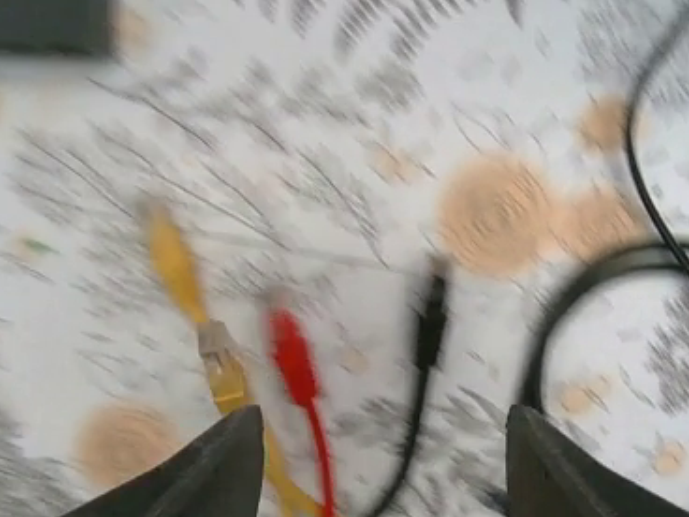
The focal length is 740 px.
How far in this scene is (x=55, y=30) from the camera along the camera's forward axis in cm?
25.8

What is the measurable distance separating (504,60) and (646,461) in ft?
0.547

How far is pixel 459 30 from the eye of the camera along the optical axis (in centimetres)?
27.8

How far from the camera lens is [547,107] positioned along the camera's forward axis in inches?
10.95

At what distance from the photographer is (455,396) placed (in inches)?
11.23

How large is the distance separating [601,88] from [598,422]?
0.129 m

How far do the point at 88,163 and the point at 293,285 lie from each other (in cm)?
8.9

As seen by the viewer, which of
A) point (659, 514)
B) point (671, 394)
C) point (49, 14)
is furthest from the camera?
point (671, 394)

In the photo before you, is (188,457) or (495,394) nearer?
(188,457)

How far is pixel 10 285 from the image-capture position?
290 mm

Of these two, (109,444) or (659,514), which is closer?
(659,514)

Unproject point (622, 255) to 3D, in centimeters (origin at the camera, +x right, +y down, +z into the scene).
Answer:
(10.7, -0.1, 27.8)

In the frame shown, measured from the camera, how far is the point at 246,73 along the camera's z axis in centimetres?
28.2

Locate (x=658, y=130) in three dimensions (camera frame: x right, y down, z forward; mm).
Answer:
(119, -48, 277)

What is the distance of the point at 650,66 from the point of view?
27.6 cm

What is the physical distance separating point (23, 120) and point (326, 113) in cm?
11.3

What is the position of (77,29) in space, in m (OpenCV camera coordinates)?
(-0.088, -0.076, 0.258)

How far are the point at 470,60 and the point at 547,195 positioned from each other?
0.190ft

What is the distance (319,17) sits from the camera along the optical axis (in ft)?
0.919

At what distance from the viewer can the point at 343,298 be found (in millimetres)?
285

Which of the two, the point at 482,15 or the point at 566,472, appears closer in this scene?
the point at 566,472

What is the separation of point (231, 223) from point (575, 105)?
5.41 inches

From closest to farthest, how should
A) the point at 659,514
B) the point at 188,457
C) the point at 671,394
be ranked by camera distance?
the point at 659,514 → the point at 188,457 → the point at 671,394
